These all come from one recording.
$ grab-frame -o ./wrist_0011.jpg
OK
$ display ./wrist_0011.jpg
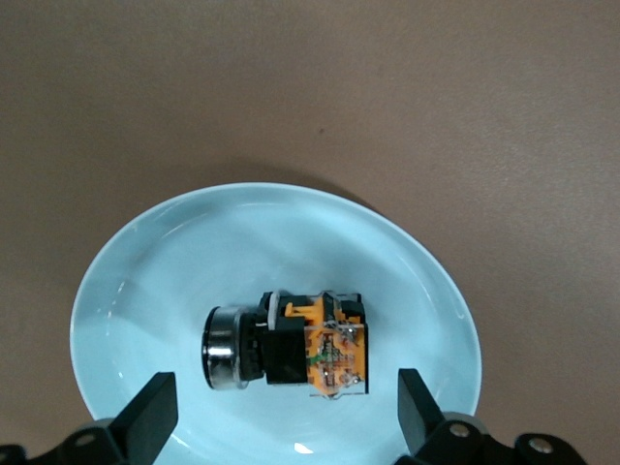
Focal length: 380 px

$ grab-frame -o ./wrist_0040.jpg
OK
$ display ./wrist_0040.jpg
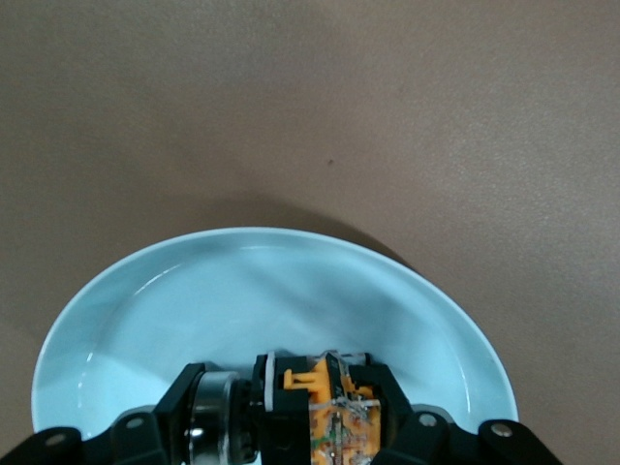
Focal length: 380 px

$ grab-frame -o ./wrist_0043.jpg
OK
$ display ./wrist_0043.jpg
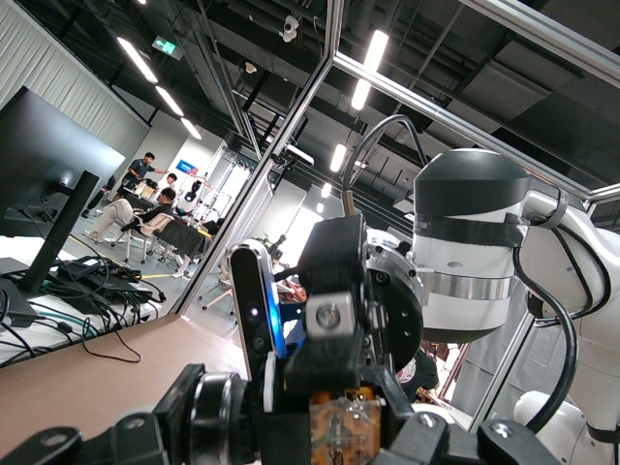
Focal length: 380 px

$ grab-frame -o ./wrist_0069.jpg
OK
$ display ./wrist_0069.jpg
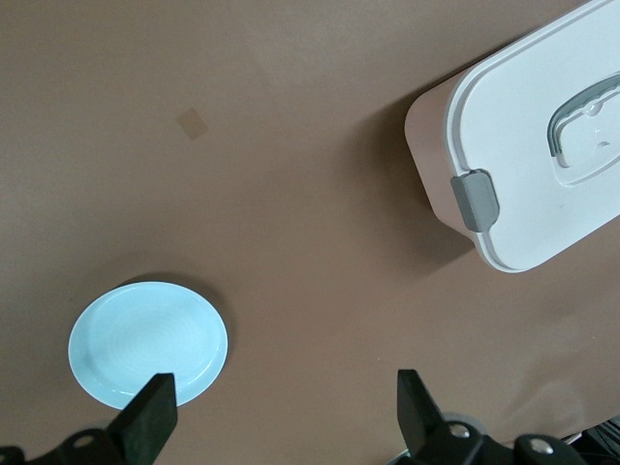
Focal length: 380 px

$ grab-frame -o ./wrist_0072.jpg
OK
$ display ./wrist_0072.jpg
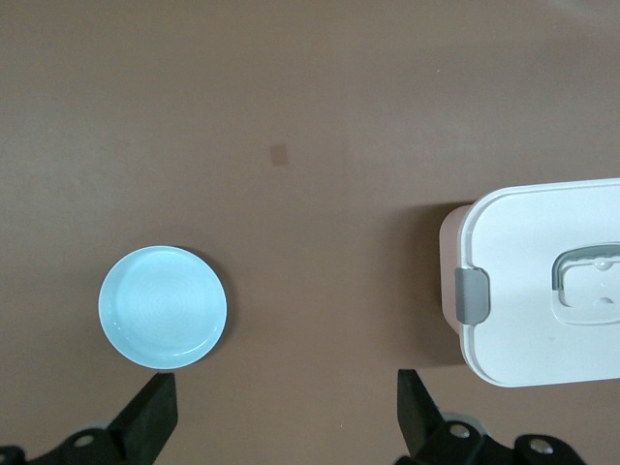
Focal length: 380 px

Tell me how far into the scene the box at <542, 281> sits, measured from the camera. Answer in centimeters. roughly 42.2 cm
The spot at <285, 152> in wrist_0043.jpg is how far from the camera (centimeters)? roughly 140.7 cm
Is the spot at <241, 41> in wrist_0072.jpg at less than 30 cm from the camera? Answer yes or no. no
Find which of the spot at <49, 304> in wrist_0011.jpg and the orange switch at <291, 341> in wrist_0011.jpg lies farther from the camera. the spot at <49, 304> in wrist_0011.jpg
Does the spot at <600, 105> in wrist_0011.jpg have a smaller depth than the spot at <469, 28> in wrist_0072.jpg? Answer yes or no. yes
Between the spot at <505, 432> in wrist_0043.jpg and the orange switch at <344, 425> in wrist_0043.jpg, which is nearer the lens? the spot at <505, 432> in wrist_0043.jpg
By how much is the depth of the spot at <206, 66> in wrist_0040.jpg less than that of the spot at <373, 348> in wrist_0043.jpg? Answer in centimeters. 7.8 cm
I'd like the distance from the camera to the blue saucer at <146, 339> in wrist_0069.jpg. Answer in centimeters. roughly 48.2 cm
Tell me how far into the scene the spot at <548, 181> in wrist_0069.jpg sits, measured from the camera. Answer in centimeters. roughly 39.1 cm
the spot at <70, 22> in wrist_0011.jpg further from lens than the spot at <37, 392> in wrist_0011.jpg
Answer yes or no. no
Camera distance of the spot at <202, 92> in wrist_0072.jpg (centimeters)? roughly 53.9 cm
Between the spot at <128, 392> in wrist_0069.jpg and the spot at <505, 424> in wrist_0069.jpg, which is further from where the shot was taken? the spot at <505, 424> in wrist_0069.jpg
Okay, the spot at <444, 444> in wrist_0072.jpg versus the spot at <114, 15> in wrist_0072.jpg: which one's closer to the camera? the spot at <444, 444> in wrist_0072.jpg
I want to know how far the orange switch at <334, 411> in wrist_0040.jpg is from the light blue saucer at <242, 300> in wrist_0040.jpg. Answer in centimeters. roughly 5.2 cm
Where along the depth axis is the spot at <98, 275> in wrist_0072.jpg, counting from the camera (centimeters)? roughly 55.8 cm
